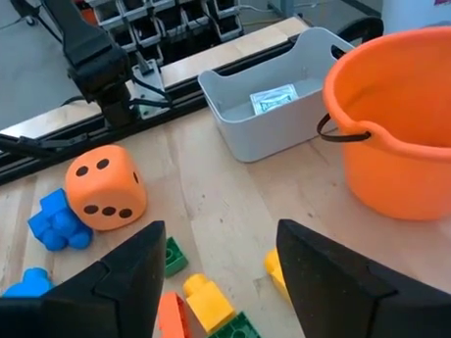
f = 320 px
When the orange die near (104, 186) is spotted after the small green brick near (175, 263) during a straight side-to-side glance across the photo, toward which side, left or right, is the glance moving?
Left

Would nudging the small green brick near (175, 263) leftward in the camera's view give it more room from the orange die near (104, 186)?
No

